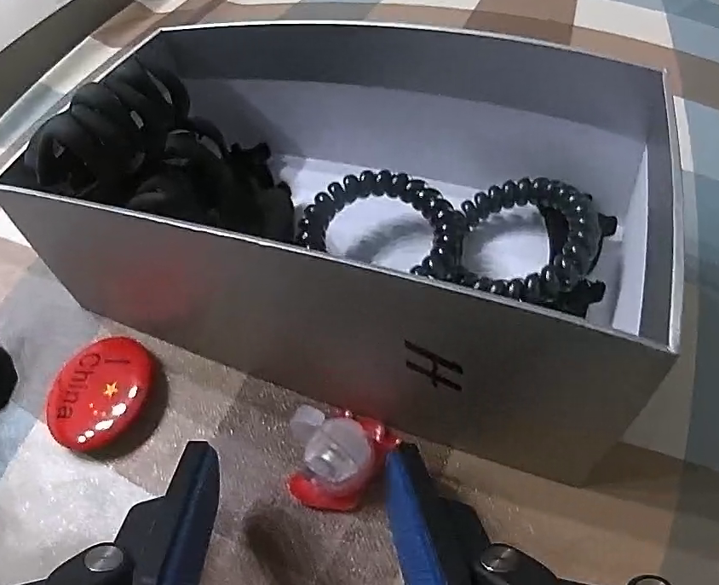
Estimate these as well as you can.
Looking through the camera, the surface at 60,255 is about 14.6 centimetres away.
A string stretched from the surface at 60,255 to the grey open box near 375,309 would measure 11.0 centimetres.
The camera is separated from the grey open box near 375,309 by 9.5 centimetres.
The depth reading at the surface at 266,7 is 34.0 centimetres.
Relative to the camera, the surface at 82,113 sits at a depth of 11.5 centimetres.
